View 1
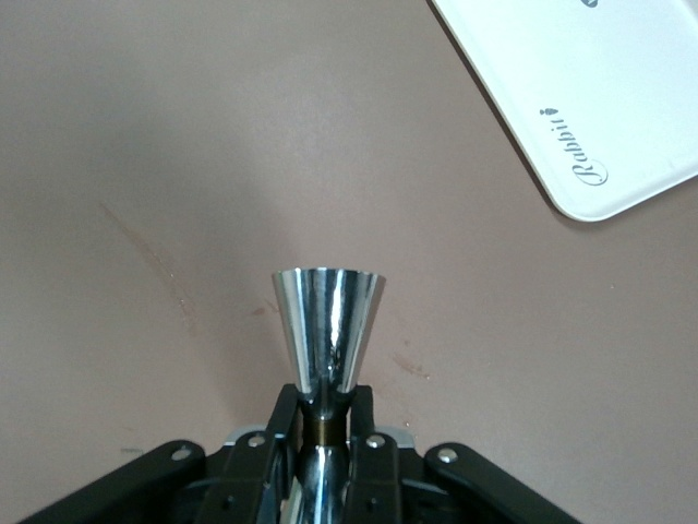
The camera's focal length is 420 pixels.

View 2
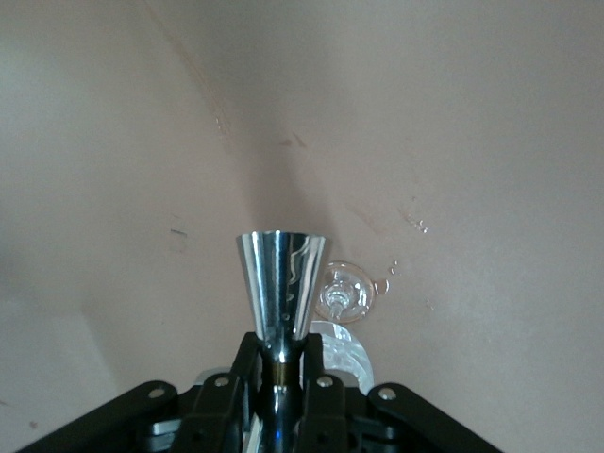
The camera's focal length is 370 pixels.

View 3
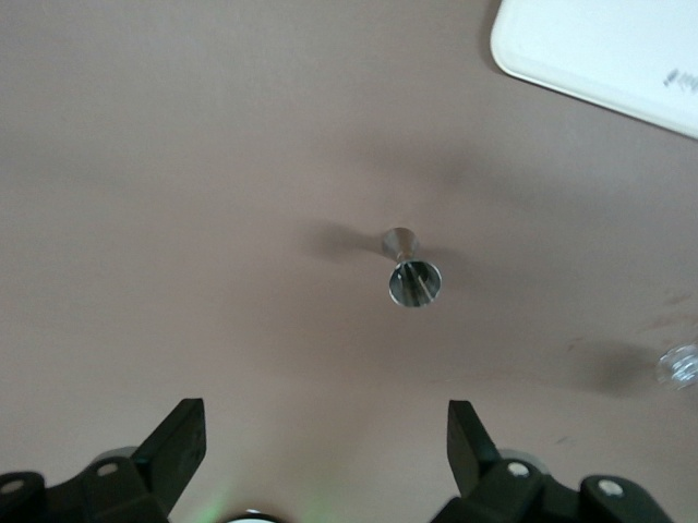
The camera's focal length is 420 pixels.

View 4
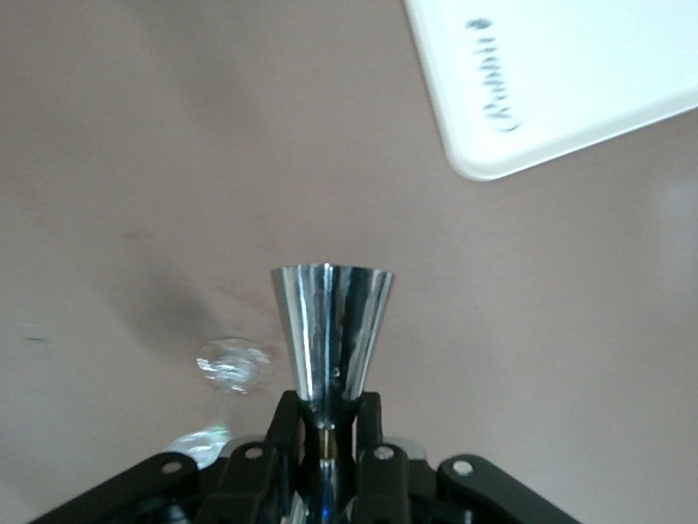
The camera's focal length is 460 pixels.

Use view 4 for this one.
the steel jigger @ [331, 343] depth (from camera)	5.4in
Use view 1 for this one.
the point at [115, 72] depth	16.4in
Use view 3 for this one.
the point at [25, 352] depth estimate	20.6in
